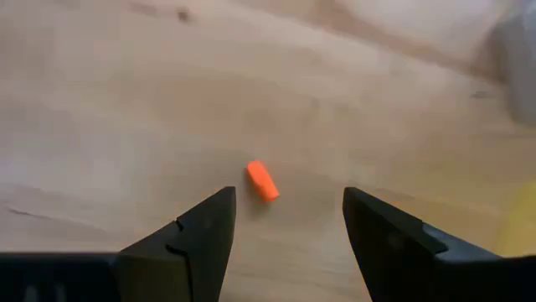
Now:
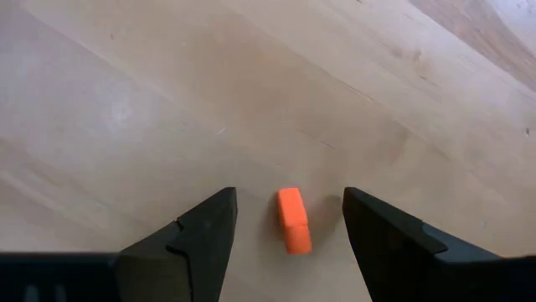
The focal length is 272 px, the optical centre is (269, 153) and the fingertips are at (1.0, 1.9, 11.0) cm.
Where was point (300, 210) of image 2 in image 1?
[265, 174]
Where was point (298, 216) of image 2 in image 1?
[264, 178]
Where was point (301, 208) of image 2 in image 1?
[266, 173]
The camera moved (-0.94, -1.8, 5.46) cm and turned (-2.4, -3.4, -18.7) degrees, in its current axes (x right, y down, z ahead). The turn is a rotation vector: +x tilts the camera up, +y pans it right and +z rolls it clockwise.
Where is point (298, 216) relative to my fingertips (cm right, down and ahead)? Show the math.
In image 1: (264, 178)
Lens distortion: small
With the camera's turn undone = (264, 178) rotated by (2.4, 3.4, 18.7) degrees = (274, 166)
Parallax in y = 166 - 216 = -50 px
Pixels from centre = 166 - 153 = 13 px
Depth = (focal length * move down - pixels from centre * move ahead) / parallax = (272 * (-1.8) - 13 * 5.46) / (-50) = (-489.6 - 70.98) / (-50) = -560.58 / (-50) = 11.2 cm
Right of the camera = (x - centre x) * depth / focal length = (298 - 269) * 11.2 / 272 = 1.2 cm
Down from the camera = (y - centre y) * depth / focal length = (216 - 153) * 11.2 / 272 = 2.6 cm
Offset = (right, down, depth) - fingertips = (1.2, 2.6, 11.2) - (1.0, 1.9, 11.0) = (0.2, 0.7, 0.2) cm
Between the fingers? yes
